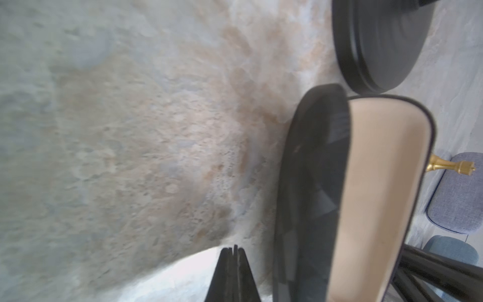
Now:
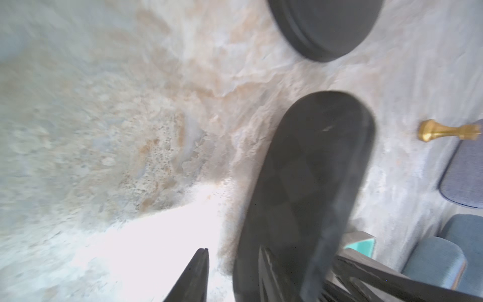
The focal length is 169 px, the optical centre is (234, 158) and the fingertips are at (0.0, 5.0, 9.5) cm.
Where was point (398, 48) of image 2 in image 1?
[416, 87]
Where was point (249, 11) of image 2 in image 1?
[318, 41]
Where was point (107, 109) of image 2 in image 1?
[180, 130]
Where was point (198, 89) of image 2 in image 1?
[265, 114]
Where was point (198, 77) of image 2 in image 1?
[267, 102]
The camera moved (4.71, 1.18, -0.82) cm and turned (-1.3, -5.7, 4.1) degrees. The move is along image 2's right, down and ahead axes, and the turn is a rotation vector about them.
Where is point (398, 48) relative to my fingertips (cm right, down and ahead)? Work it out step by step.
Same point in image 1: (416, 87)
Lens distortion: small
Corrected for the turn = (416, 87) rotated by (1.3, 5.7, -4.1) degrees = (453, 58)
Shift in x = 453 − 398 = 55 px
Pixels from centre = 453 − 234 = 219 px
Depth = (focal length × move right − pixels from centre × move ahead) / shift = (169 × 4.71 − 219 × (-0.82)) / 55 = (795.99 − (-179.58)) / 55 = 975.57 / 55 = 17.7 cm
Right of the camera ≈ 17.2 cm
Down from the camera ≈ -10.8 cm
From the fingertips = (right, down, depth) − fingertips = (17.2, -10.8, 17.7) − (0.0, 5.0, 9.5) = (17.2, -15.8, 8.2) cm
Between the fingers? no
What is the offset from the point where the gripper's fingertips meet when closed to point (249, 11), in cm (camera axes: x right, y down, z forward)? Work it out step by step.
Same point in image 1: (318, 41)
Lens distortion: small
Corrected for the turn = (318, 41) rotated by (1.3, 5.7, -4.1) degrees = (332, 22)
Shift in x = 332 − 249 = 83 px
Pixels from centre = 332 − 234 = 98 px
Depth = (focal length × move right − pixels from centre × move ahead) / shift = (169 × 4.71 − 98 × (-0.82)) / 83 = (795.99 − (-80.36)) / 83 = 876.35 / 83 = 10.6 cm
Right of the camera ≈ 1.0 cm
Down from the camera ≈ -8.7 cm
From the fingertips = (right, down, depth) − fingertips = (1.0, -8.7, 10.6) − (0.0, 5.0, 9.5) = (1.0, -13.7, 1.1) cm
Between the fingers? no
